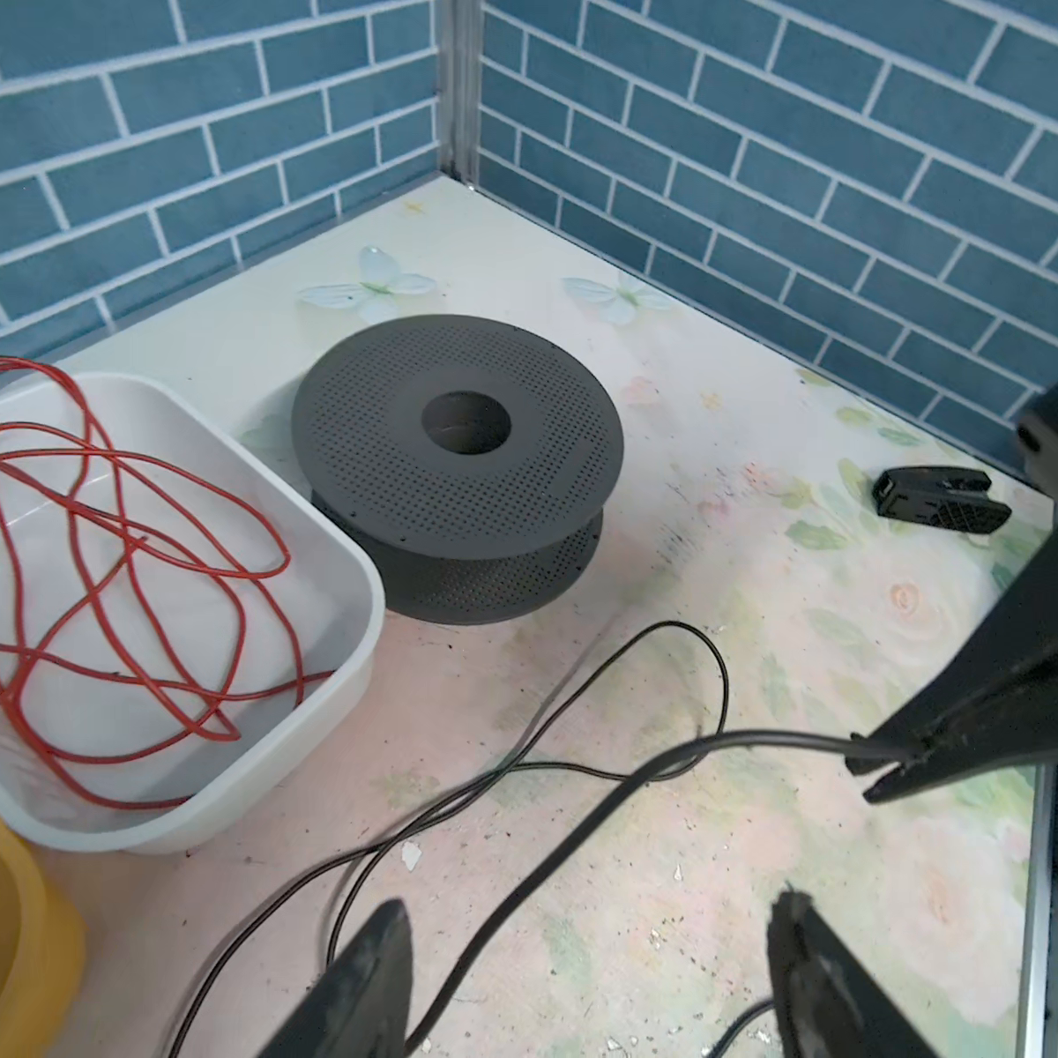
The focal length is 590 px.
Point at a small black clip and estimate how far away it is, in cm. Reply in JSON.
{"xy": [941, 495], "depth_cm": 48.1}
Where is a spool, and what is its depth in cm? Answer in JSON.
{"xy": [385, 459], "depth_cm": 34.1}
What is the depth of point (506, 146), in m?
0.69
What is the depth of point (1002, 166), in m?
0.48
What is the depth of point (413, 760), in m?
0.32
